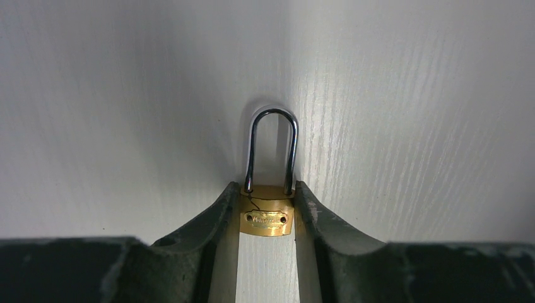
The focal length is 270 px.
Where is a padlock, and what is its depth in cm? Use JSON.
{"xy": [266, 204], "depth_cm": 11.0}
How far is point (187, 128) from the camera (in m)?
0.133
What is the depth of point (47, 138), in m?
0.131
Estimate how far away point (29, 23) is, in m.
0.109
